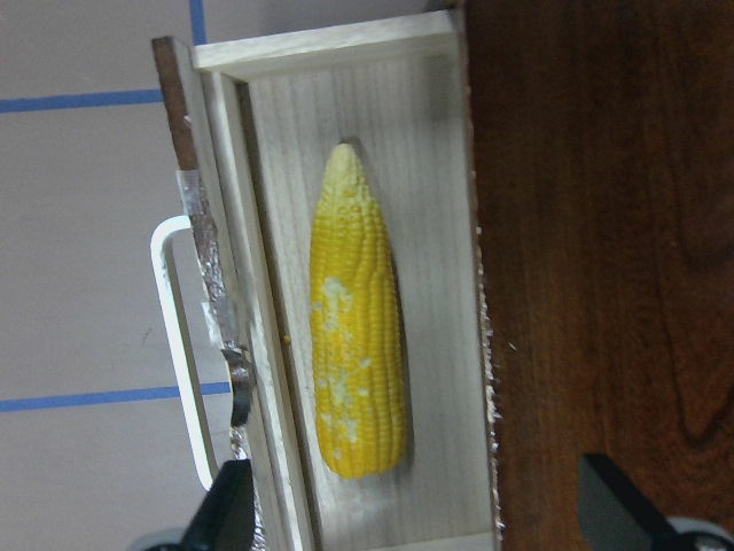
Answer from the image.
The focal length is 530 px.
how far to the handle at x=162, y=241 from the fingertips
Report lengths in millimeters. Roughly is fine. Format: JSON

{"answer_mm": 191}

